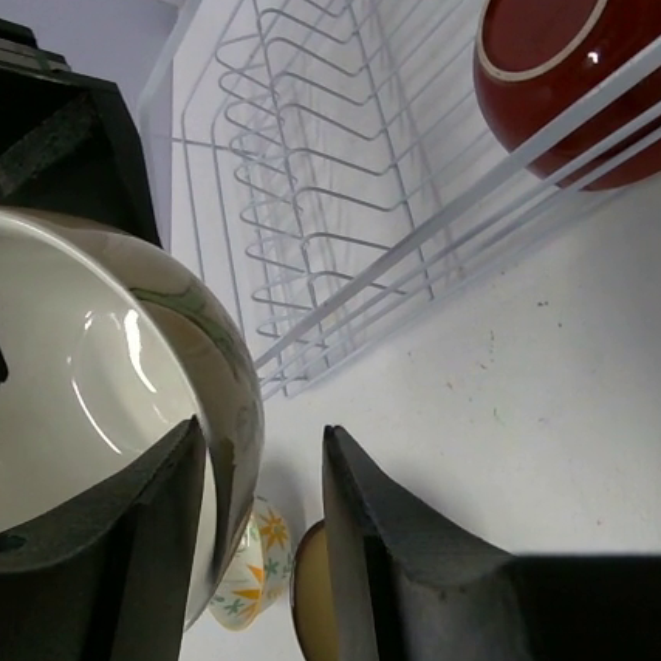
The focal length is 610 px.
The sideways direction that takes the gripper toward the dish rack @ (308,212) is right.
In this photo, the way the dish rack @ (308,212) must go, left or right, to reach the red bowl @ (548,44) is right.
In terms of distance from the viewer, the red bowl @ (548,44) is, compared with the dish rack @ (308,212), closer.
